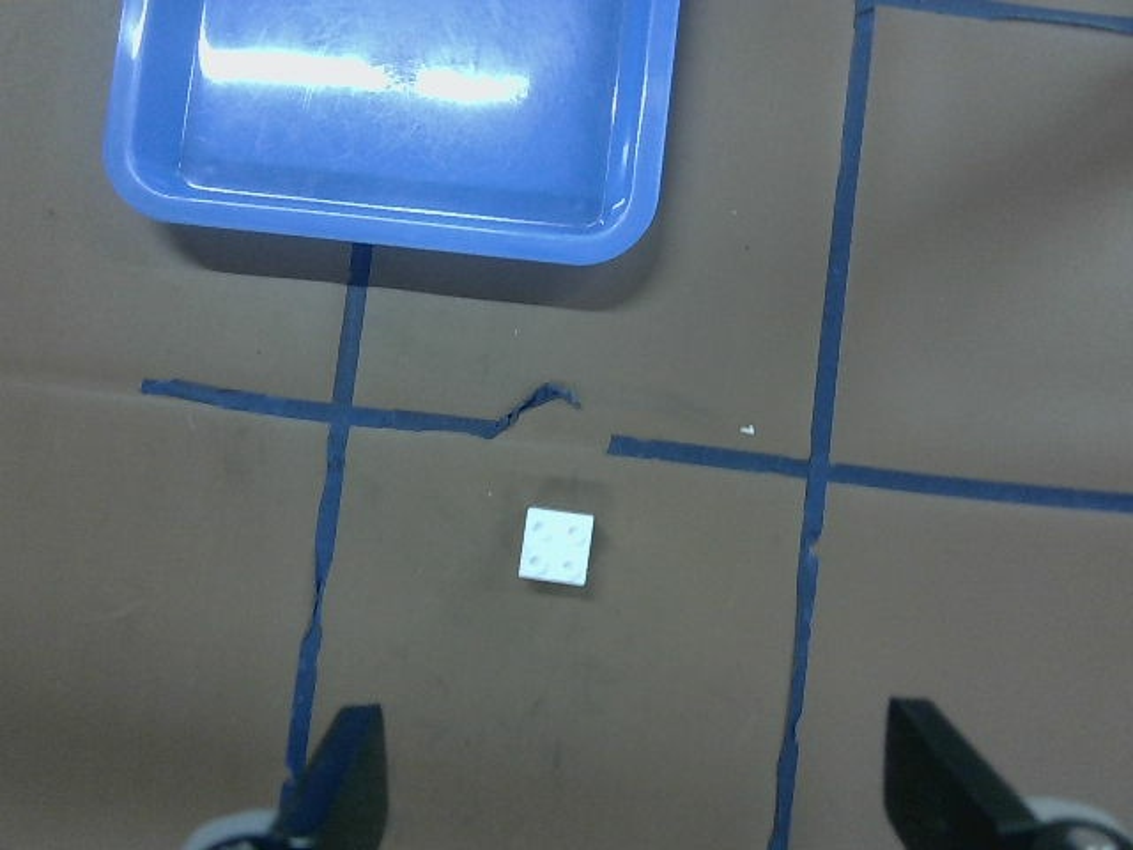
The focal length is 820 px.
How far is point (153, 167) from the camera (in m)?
0.400
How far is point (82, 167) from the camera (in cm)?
42.0
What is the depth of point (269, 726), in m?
0.405
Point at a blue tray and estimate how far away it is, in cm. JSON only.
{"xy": [493, 128], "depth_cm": 41.8}
